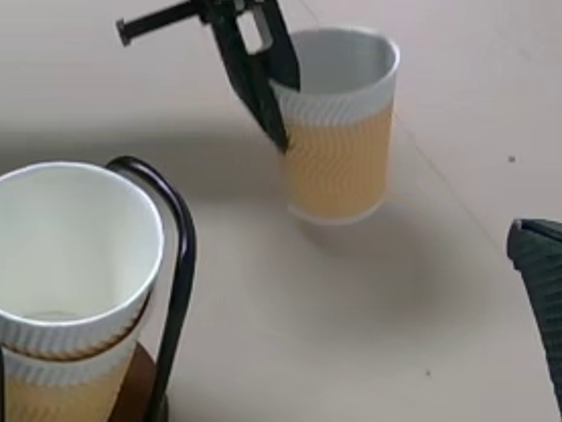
The distance from the camera to pixel <15, 181> is 28.1 centimeters.
Looking through the camera, the held cup near <337, 122> is about 38.8 centimeters away.
From pixel <15, 181> to the held cup near <337, 122> it is 16.6 centimeters.
The z-distance from the camera to pixel <218, 305> is 40.3 centimeters.
From the look of it, pixel <130, 303> is 26.0 centimeters from the camera.
